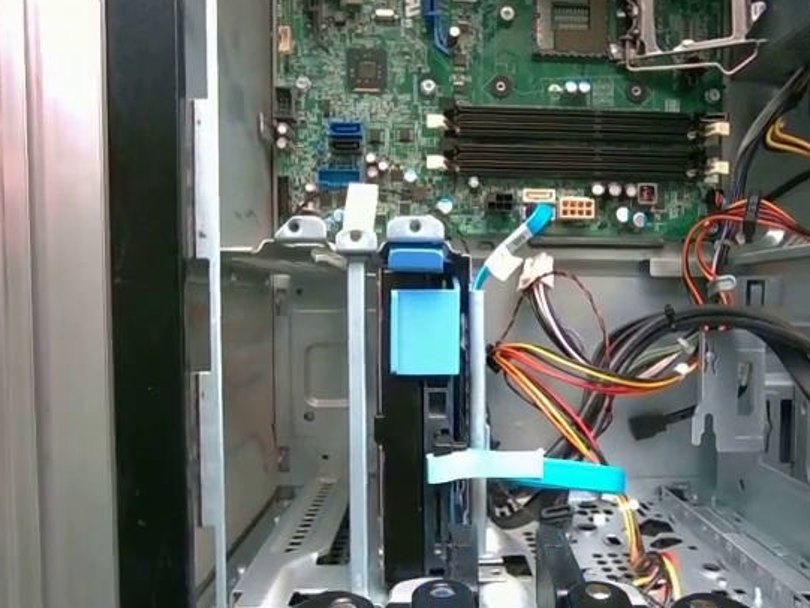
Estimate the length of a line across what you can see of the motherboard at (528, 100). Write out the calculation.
True size ≈ 24.4 cm
Edges: (274, 100), (722, 100)
Size in the image = 722 - 274 = 448 px
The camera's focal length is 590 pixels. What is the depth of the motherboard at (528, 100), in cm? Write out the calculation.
Distance from the camera = focal length × true size / size in the image = 590 × 24.4 / 448 = 32.1 cm
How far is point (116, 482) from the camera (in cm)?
16.2
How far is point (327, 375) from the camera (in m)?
0.336
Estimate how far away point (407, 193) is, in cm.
31.9
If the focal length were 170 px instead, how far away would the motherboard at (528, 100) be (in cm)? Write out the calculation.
Distance from the camera = focal length × true size / size in the image = 170 × 24.4 / 448 = 9.3 cm
